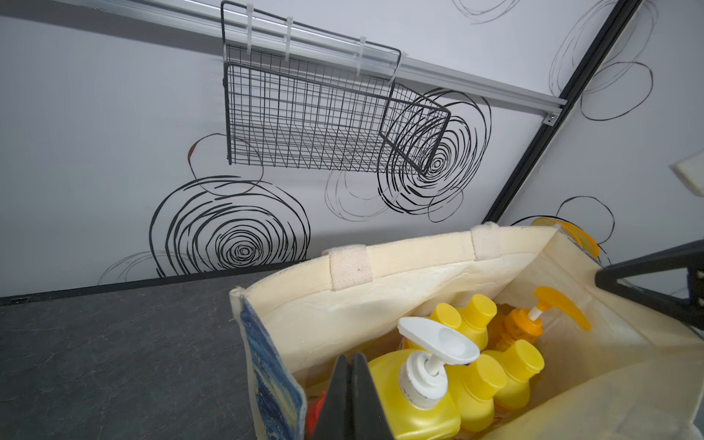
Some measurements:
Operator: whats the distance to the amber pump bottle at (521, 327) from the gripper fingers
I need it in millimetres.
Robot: 285 mm away.
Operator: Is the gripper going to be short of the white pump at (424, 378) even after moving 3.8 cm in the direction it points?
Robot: yes
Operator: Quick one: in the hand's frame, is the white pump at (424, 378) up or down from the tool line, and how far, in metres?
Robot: It's 0.094 m down in the gripper's frame.
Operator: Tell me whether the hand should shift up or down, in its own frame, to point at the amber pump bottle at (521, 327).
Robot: Move down.
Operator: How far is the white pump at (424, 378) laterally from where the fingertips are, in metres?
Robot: That's 0.057 m to the right.
